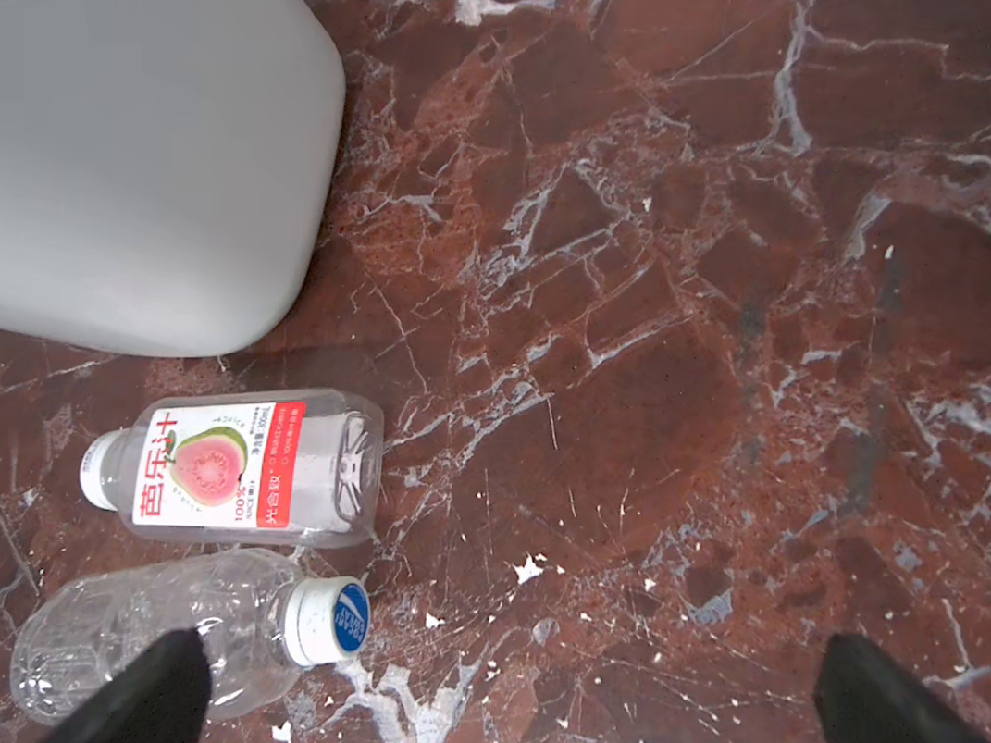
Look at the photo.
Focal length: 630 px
Where would you grab the red guava label seen at (234, 464), its left or right side, to pull it in toward the middle of the image? -> right
Would cropping away the left half of this picture keep the red guava label seen at (234, 464) in view? -> no
